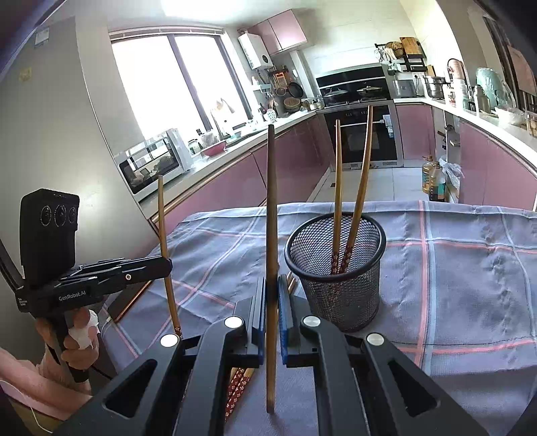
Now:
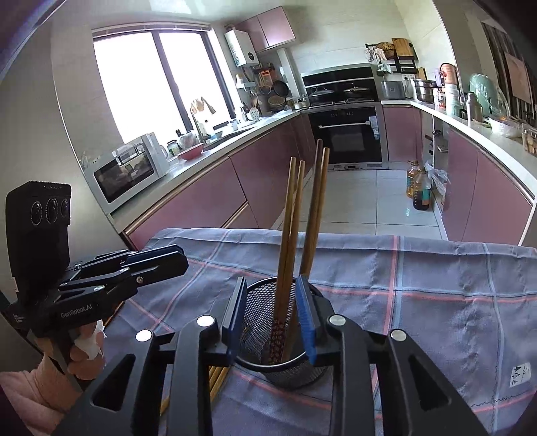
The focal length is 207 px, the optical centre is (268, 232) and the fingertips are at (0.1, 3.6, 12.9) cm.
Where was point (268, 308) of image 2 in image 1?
[326, 241]
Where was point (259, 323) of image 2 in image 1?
[317, 257]
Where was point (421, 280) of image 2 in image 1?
[448, 233]
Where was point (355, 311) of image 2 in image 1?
[395, 259]
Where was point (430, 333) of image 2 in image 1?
[464, 272]
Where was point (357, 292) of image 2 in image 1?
[393, 244]
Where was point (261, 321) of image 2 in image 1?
[319, 252]
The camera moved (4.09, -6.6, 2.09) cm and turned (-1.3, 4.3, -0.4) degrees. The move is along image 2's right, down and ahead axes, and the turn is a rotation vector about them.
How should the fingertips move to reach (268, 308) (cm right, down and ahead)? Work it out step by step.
In image 1: (326, 241)
Lens distortion: small
Corrected for the turn = (326, 241) rotated by (1.3, -4.3, 0.4) degrees = (309, 237)
Disparity in y = 237 - 308 = -71 px
Pixels from centre = 237 - 232 = 5 px
Depth = (focal length * move down - pixels from centre * move ahead) / disparity = (207 * (-6.6) - 5 * 2.09) / (-71) = (-1366.2 - 10.45) / (-71) = -1376.65 / (-71) = 19.4 cm
Right of the camera: about 0.0 cm
Down from the camera: about 7.6 cm
From the fingertips = (right, down, depth) - fingertips = (0.0, 7.6, 19.4) - (0.1, 3.6, 12.9) = (-0.1, 4.0, 6.5) cm
Between the fingers? no
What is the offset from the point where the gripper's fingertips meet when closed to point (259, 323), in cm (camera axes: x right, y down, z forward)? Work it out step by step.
In image 1: (317, 257)
Lens distortion: too large to triangulate
Depth: about 18.1 cm
Right of the camera: about -0.8 cm
Down from the camera: about 8.7 cm
From the fingertips = (right, down, depth) - fingertips = (-0.8, 8.7, 18.1) - (0.1, 3.6, 12.9) = (-0.9, 5.1, 5.2) cm
Between the fingers? no
